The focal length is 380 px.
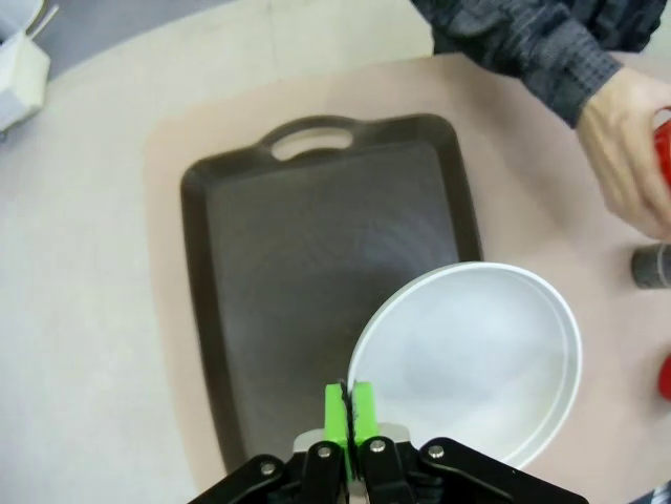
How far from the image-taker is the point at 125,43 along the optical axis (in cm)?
141.5

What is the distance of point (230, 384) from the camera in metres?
0.37

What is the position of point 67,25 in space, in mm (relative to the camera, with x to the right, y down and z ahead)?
(-1546, -1340, 1500)

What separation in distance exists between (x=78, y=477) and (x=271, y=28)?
85.04 inches

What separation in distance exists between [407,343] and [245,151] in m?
0.29

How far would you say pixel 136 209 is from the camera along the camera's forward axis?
131.8 cm

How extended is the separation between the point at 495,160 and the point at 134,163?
1394 millimetres

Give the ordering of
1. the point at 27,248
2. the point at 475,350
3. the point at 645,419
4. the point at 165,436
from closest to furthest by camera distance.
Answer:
the point at 475,350 → the point at 645,419 → the point at 165,436 → the point at 27,248

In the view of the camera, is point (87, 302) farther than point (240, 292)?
Yes

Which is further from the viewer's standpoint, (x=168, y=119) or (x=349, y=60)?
(x=349, y=60)

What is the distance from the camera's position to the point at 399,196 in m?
0.37

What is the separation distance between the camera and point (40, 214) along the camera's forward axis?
4.554 ft

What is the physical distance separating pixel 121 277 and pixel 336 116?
127.5 centimetres

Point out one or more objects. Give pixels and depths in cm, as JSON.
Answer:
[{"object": "white bowl", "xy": [472, 362], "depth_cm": 15.9}]

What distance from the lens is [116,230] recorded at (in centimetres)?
132.3

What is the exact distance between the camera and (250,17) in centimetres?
134.3

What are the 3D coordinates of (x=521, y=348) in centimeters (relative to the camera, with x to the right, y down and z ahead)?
(8.4, 4.0, 15.4)

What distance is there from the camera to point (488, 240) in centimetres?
36.2
